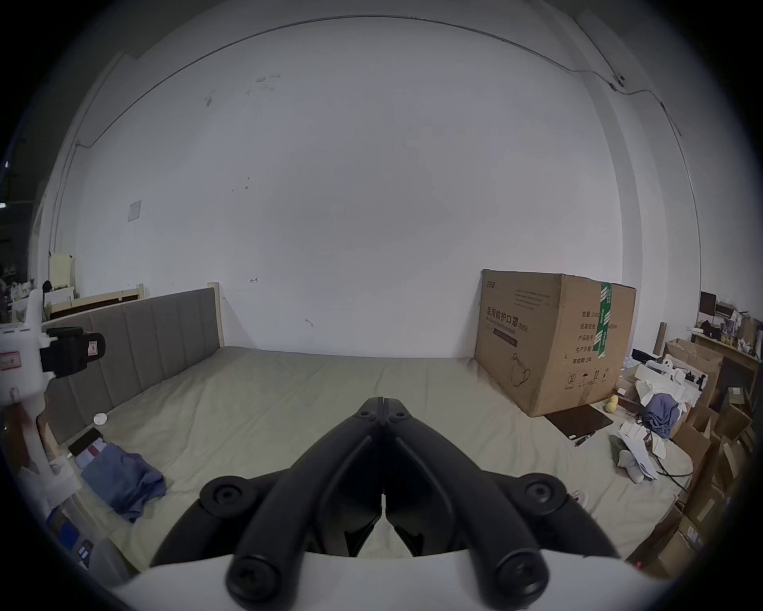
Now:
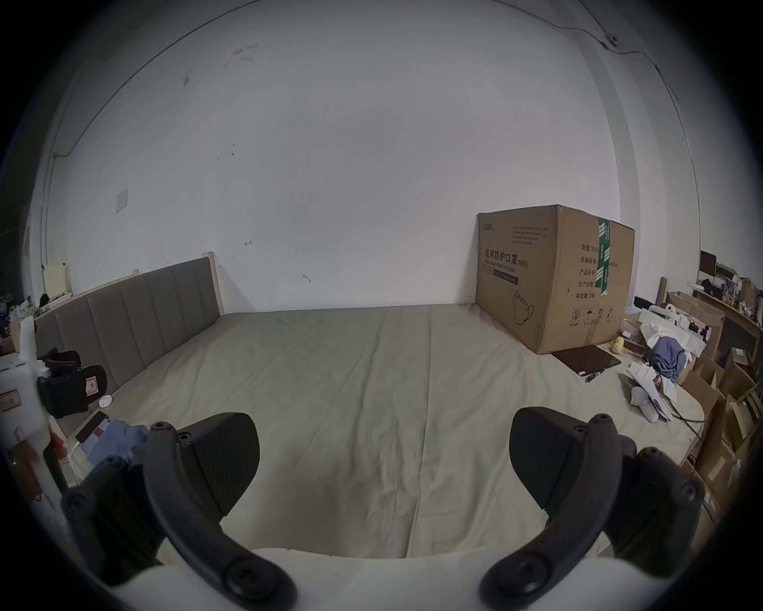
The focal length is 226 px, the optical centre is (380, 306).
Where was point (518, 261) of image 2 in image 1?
[519, 325]
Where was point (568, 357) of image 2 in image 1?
[561, 419]
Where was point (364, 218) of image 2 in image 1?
[371, 268]
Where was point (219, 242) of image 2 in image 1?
[225, 274]
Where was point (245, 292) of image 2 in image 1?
[247, 327]
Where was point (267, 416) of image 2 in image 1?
[262, 469]
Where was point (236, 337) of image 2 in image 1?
[235, 375]
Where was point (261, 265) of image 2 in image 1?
[265, 303]
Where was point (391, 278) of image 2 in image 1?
[393, 330]
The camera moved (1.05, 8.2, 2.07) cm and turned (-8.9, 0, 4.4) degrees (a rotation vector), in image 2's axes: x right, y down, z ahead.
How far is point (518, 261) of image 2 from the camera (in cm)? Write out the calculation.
Match in image 1: (519, 325)
Lens distortion: too large to triangulate
Depth by eye: about 76.5 cm
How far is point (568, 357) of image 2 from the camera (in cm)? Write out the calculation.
Match in image 1: (561, 419)
Lens distortion: too large to triangulate
Depth by eye: about 59.9 cm
